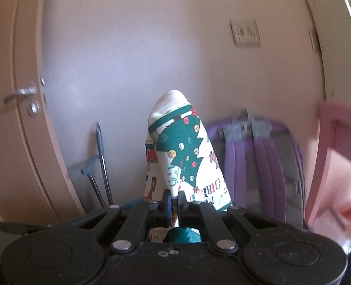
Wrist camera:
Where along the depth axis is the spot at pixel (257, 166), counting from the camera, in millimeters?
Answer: 412 mm from the camera.
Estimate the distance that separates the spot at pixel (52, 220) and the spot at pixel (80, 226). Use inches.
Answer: I'd say 30.6 in.
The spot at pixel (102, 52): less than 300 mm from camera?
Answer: No.
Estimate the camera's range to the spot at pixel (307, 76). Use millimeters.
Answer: 431 mm from the camera.
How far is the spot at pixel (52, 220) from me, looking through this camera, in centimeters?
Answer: That's 57.6 cm.
